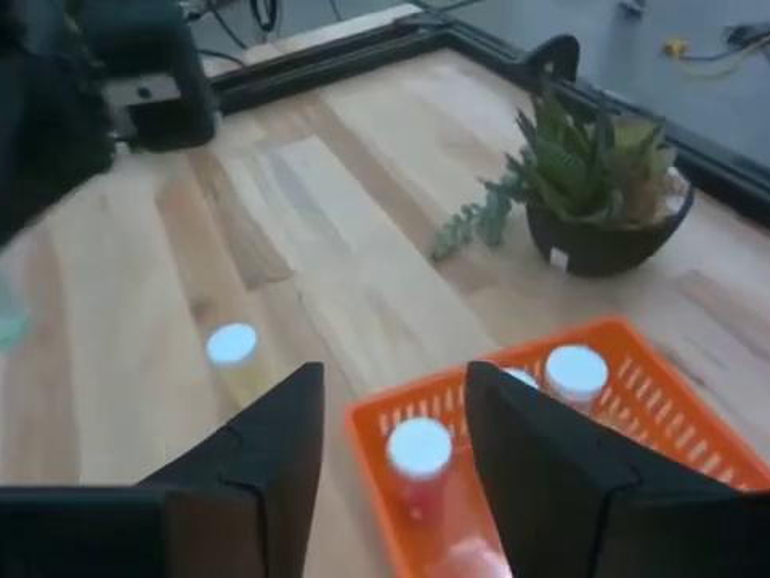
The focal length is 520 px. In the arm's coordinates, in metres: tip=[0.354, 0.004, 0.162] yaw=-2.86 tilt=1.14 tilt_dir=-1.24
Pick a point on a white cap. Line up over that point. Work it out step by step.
White cap: pixel (421, 439)
Spot straight below the gripper: below the picture
Gap right in the picture ≈ 0.010 m
Gap up in the picture ≈ 0.048 m
Picture right, in the arm's axes = (cos(yaw), sin(yaw)) = (cos(-2.86), sin(-2.86)) = (-0.961, -0.278)
Picture up, in the arm's axes = (-sin(yaw), cos(yaw)) = (0.278, -0.961)
Move = gap right × picture right + gap up × picture up = 0.010 × (-0.961, -0.278) + 0.048 × (0.278, -0.961) = (0.004, -0.049) m
Target = tip + move = (0.354, 0.004) + (0.004, -0.049) = (0.358, -0.045) m
Distance to move = √(0.004² + (-0.049)²) = 0.049 m
Already lined up (within 0.02 m)? 0.049 ≥ 0.02, so no
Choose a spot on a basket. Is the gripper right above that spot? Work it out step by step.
Basket: pixel (650, 407)
Spot straight below the gripper: below the picture
Gap right in the picture ≈ 0.123 m
Gap up in the picture ≈ 0.074 m
Picture right, in the arm's axes = (cos(yaw), sin(yaw)) = (cos(-2.86), sin(-2.86)) = (-0.961, -0.278)
Picture up, in the arm's axes = (-sin(yaw), cos(yaw)) = (0.278, -0.961)
Move = gap right × picture right + gap up × picture up = 0.123 × (-0.961, -0.278) + 0.074 × (0.278, -0.961) = (-0.098, -0.105) m
Target = tip + move = (0.354, 0.004) + (-0.098, -0.105) = (0.256, -0.101) m
Distance to move = √((-0.098)² + (-0.105)²) = 0.144 m
Lined up (within 0.02 m)? 0.144 ≥ 0.02, so no
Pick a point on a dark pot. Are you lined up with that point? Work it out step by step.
Dark pot: pixel (589, 249)
Spot straight below the gripper: below the picture
Gap right in the picture ≈ 0.129 m
Gap up in the picture ≈ 0.187 m
Picture right, in the arm's axes = (cos(yaw), sin(yaw)) = (cos(-2.86), sin(-2.86)) = (-0.961, -0.278)
Picture up, in the arm's axes = (-sin(yaw), cos(yaw)) = (0.278, -0.961)
Move = gap right × picture right + gap up × picture up = 0.129 × (-0.961, -0.278) + 0.187 × (0.278, -0.961) = (-0.072, -0.216) m
Target = tip + move = (0.354, 0.004) + (-0.072, -0.216) = (0.282, -0.212) m
Distance to move = √((-0.072)² + (-0.216)²) = 0.228 m
Lined up (within 0.02 m)? 0.228 ≥ 0.02, so no
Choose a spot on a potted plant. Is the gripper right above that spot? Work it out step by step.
Potted plant: pixel (599, 187)
Spot straight below the gripper: below the picture
Gap right in the picture ≈ 0.127 m
Gap up in the picture ≈ 0.191 m
Picture right, in the arm's axes = (cos(yaw), sin(yaw)) = (cos(-2.86), sin(-2.86)) = (-0.961, -0.278)
Picture up, in the arm's axes = (-sin(yaw), cos(yaw)) = (0.278, -0.961)
Move = gap right × picture right + gap up × picture up = 0.127 × (-0.961, -0.278) + 0.191 × (0.278, -0.961) = (-0.069, -0.219) m
Target = tip + move = (0.354, 0.004) + (-0.069, -0.219) = (0.285, -0.215) m
Distance to move = √((-0.069)² + (-0.219)²) = 0.230 m
Lined up (within 0.02 m)? 0.230 ≥ 0.02, so no
